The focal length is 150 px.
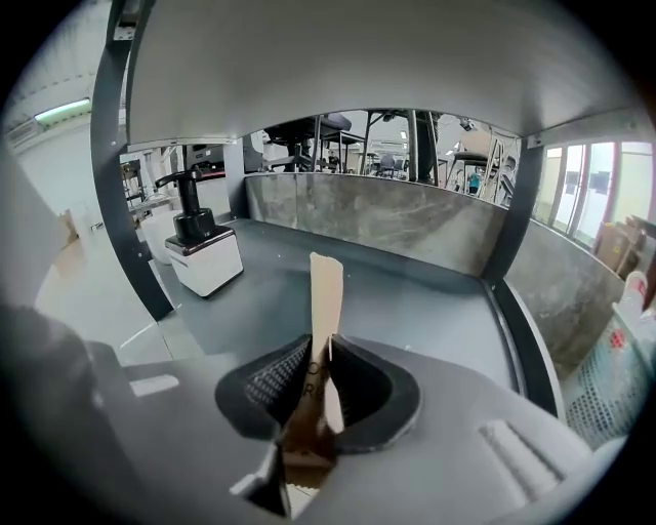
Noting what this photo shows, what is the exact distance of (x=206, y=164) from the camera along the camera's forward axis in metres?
1.006

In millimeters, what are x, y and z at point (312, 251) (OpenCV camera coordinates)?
(-20, -12, 272)

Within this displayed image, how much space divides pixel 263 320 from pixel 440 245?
11.71 inches

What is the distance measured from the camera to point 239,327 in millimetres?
129

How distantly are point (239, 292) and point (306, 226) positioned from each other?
25.0 cm

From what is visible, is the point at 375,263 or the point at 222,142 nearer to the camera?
the point at 375,263

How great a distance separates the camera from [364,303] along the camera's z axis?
0.167 m

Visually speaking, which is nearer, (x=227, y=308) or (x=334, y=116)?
(x=227, y=308)

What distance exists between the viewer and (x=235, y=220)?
0.434 meters

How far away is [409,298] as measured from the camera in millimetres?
172

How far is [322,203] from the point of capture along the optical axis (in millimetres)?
331

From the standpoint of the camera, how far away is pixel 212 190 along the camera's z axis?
54.2cm

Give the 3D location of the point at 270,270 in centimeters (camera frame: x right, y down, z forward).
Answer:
(-7.7, 1.7, 21.6)

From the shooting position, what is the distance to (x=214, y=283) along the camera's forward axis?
15.6 centimetres

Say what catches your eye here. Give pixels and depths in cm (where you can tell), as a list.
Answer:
- packet [326,303]
- dispenser [202,251]: 13.7 cm

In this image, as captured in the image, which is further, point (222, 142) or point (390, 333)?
point (222, 142)

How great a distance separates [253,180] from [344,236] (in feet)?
1.034

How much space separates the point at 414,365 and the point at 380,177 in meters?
0.279
